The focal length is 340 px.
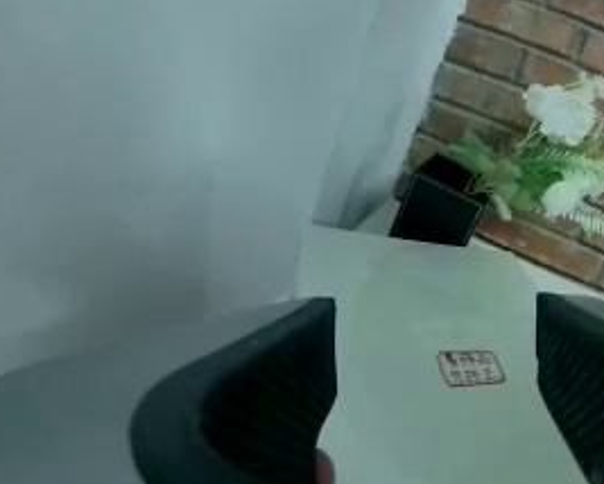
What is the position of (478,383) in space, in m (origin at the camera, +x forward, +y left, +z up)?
(0.230, -0.117, -0.110)

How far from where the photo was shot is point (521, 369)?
9.40 inches

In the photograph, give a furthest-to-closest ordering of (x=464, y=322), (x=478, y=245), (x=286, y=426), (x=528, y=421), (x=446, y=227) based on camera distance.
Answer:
(x=478, y=245) > (x=446, y=227) > (x=464, y=322) > (x=528, y=421) > (x=286, y=426)

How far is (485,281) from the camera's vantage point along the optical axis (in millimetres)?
318

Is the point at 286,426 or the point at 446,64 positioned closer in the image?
the point at 286,426

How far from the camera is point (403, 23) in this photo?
316mm

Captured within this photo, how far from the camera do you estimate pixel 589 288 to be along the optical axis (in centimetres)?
42.7

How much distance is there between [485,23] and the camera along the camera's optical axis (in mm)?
359

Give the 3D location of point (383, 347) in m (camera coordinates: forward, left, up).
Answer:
(0.253, -0.055, -0.078)

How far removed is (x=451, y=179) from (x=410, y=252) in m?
0.101

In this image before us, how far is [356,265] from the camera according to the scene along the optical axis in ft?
1.034

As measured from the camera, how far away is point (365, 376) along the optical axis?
236mm

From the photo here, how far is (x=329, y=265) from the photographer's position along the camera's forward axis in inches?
12.17

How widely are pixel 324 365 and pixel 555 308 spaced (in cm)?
6.6

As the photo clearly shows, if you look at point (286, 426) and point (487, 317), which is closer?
point (286, 426)

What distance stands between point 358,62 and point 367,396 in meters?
0.293

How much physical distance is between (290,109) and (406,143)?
25.1cm

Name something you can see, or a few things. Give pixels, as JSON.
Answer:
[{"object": "sheet", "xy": [451, 464]}]
